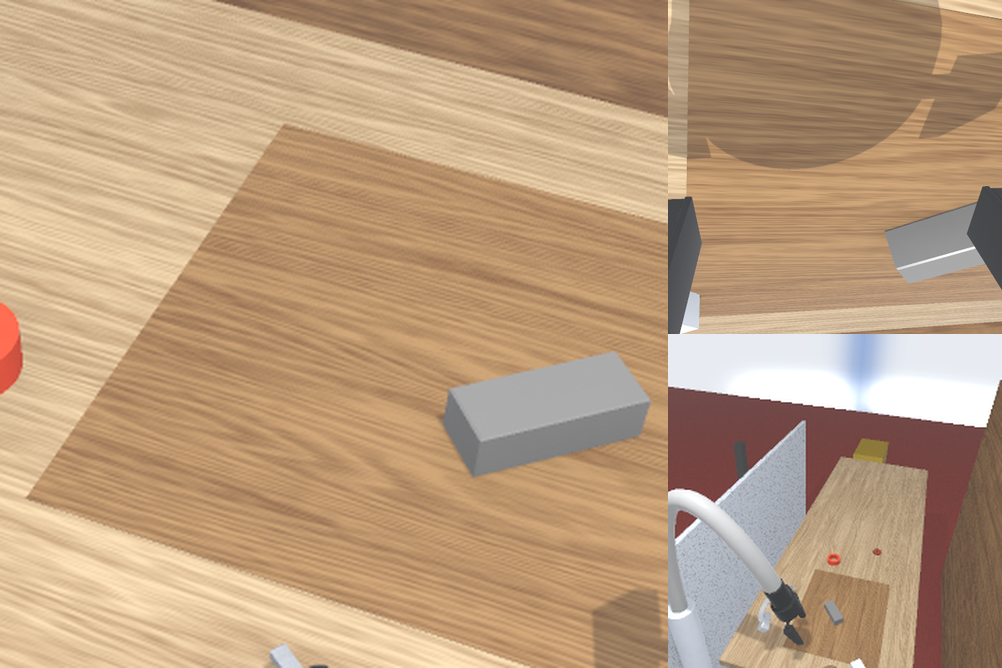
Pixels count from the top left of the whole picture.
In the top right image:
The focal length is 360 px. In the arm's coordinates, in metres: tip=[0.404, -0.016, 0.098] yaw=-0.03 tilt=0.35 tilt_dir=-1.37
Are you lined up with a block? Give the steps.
Block: pixel (934, 245)
Spot straight below the gripper: (813, 118)
Offset right in the image ≈ 0.066 m
Offset up in the image ≈ -0.088 m
Image right, in the arm's axes = (cos(yaw), sin(yaw)) = (cos(-0.03), sin(-0.03)) = (1.000, -0.030)
Image up, in the arm's axes = (-sin(yaw), cos(yaw)) = (0.030, 1.000)
Move = offset right × image right + offset up × image up = 0.066 × (1.000, -0.030) + (-0.088) × (0.030, 1.000) = (0.063, -0.090) m
New position = tip + move = (0.404, -0.016) + (0.063, -0.090) = (0.467, -0.106) m
Distance to move = √(0.063² + (-0.090)²) = 0.110 m
Lined up (within 0.02 m)? 0.110 ≥ 0.02, so no
